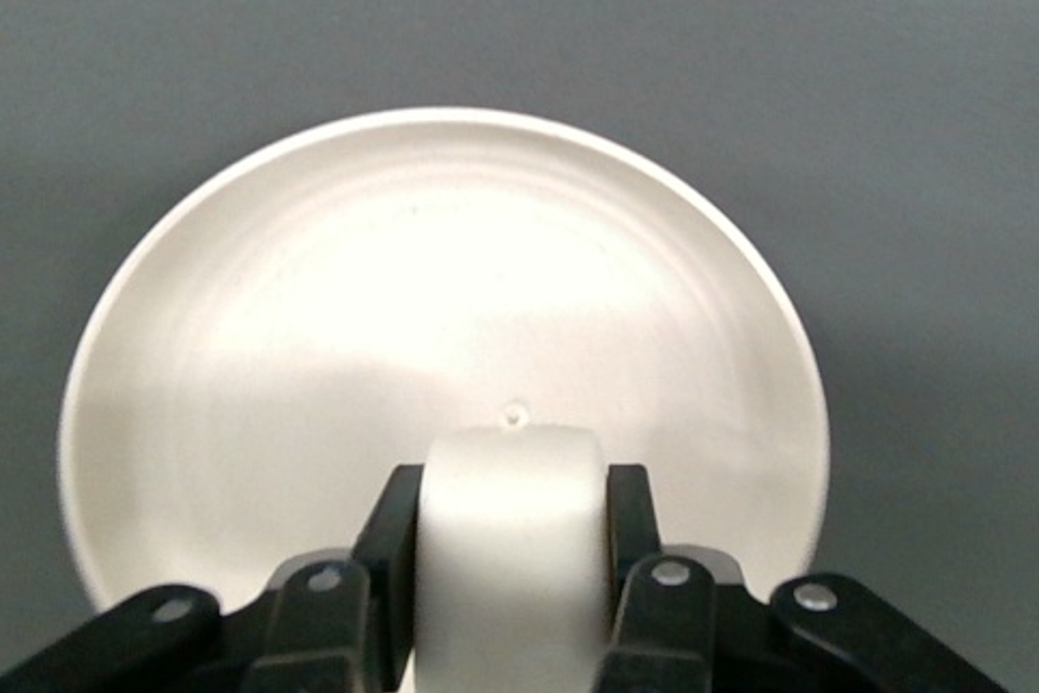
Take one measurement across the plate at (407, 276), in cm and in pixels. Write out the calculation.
Actual span ≈ 18.5 cm
Opposite edges: (74, 364), (807, 346)
Span in the image = √((807 - 74)² + (364 - 346)²) = 733 px
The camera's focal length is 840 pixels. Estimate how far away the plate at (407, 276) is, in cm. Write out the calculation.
Depth = focal length · actual span / span in the image = 840 · 18.5 / 733 = 21.2 cm
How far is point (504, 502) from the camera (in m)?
0.140
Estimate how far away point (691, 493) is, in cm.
24.0
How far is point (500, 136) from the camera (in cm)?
21.3
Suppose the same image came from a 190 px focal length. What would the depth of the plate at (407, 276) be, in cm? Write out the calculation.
Depth = focal length · actual span / span in the image = 190 · 18.5 / 733 = 4.8 cm
